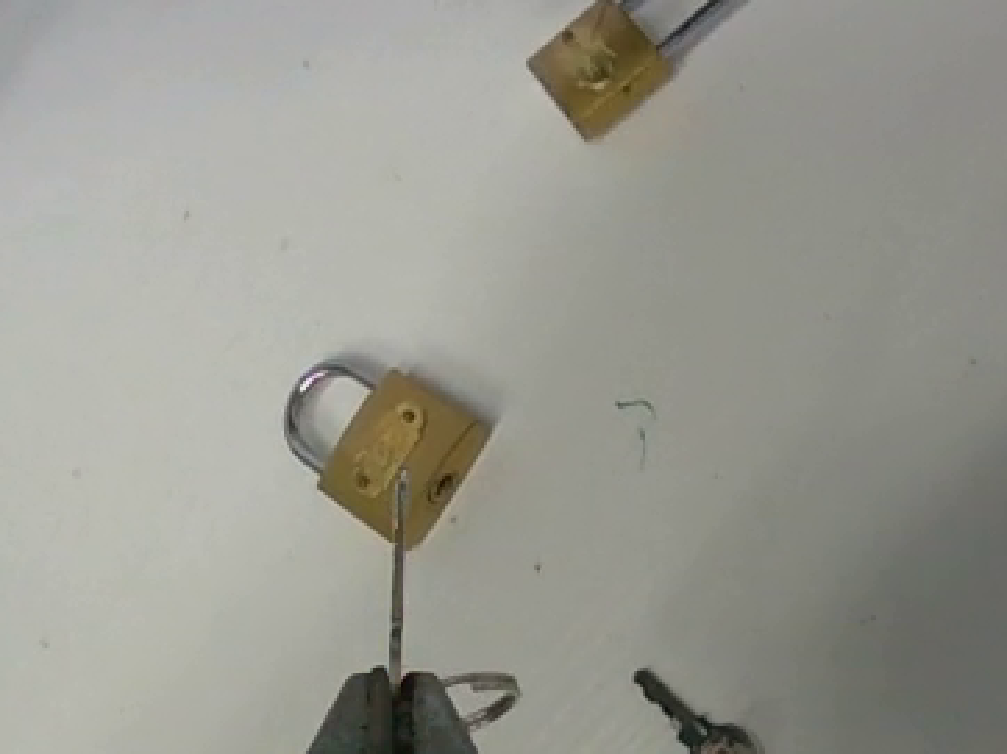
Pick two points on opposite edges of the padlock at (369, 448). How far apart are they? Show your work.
Actual span ≈ 3.6 cm
Opposite edges: (338, 501), (413, 378)
Span in pixels = √((413 − 338)² + (501 − 378)²) = 144 px
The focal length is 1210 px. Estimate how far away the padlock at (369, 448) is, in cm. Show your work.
Distance from the camera = focal length × actual span ÷ span in pixels = 1210 × 3.6 ÷ 144 = 30.2 cm
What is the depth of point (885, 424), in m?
0.25
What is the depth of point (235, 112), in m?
0.37
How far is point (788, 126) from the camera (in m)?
0.28
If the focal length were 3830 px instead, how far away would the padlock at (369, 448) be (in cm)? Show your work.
Distance from the camera = focal length × actual span ÷ span in pixels = 3830 × 3.6 ÷ 144 = 95.8 cm
